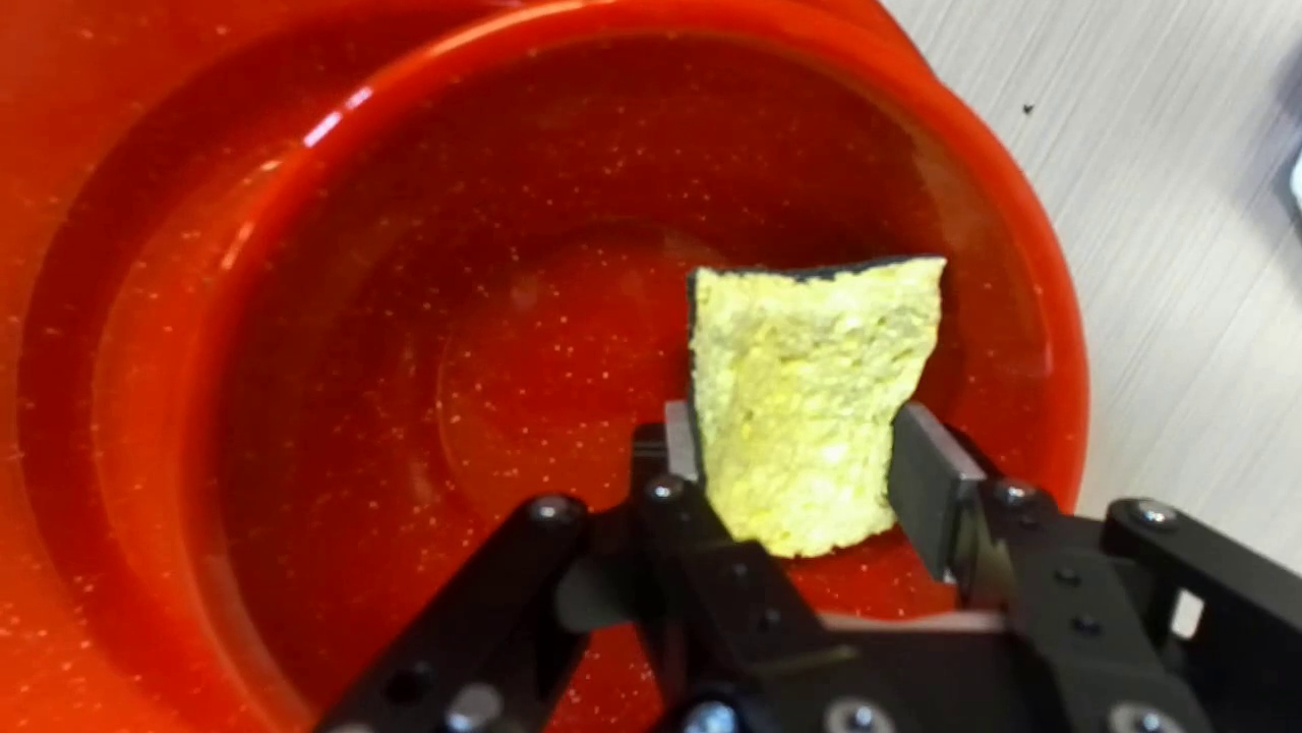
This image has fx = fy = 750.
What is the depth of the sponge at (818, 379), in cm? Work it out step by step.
Physical size: about 6.4 cm
Opposite edges: (816, 270), (822, 555)
Size in pixels = sqrt((822 - 816)^2 + (555 - 270)^2) = 285 px
Depth = focal length * physical size / size in pixels = 750 * 6.4 / 285 = 16.8 cm
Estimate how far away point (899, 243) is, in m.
0.166
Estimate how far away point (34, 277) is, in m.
0.142
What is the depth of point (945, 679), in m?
0.089
